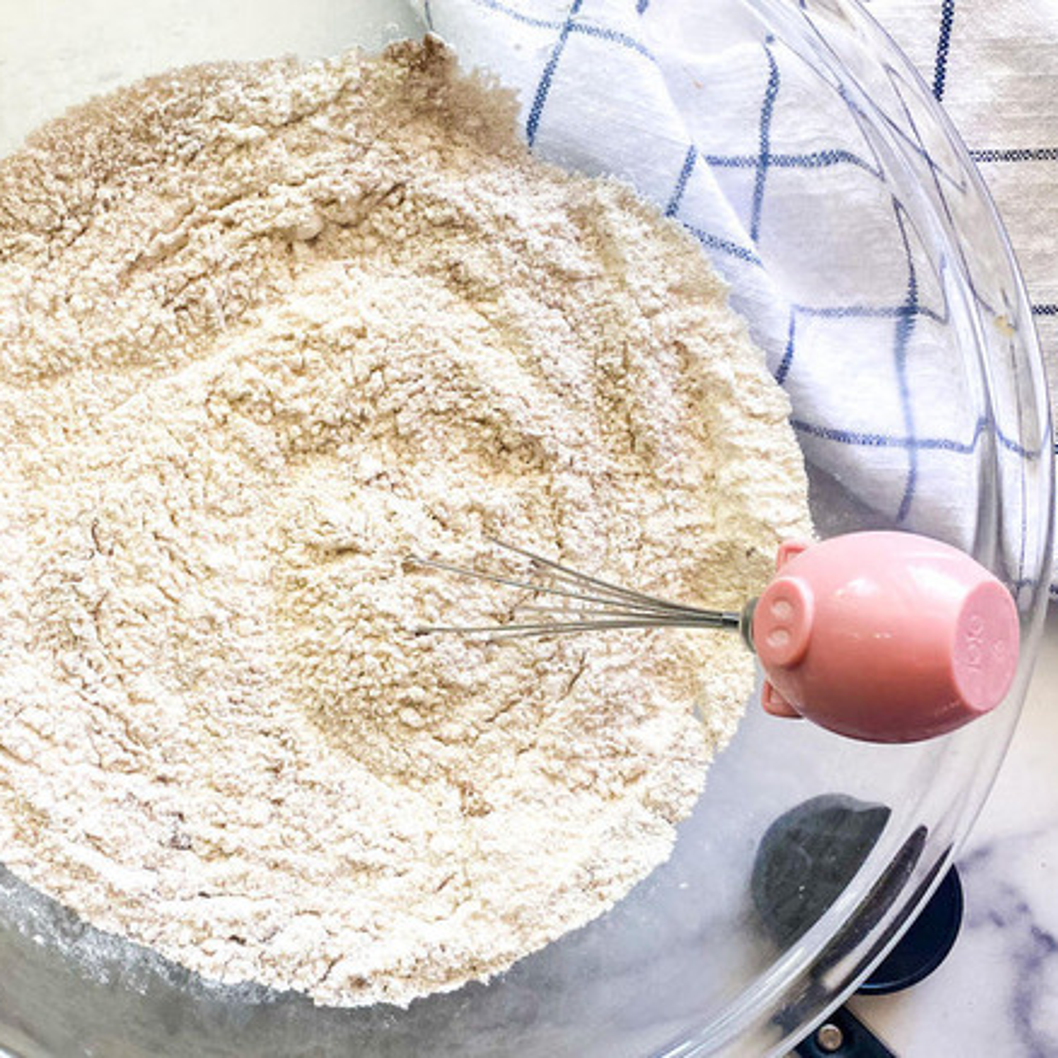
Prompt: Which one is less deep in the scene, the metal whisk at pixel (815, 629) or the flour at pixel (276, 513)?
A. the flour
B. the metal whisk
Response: B.

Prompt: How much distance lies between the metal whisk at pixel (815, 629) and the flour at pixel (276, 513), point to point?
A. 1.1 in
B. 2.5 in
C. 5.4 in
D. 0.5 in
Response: C.

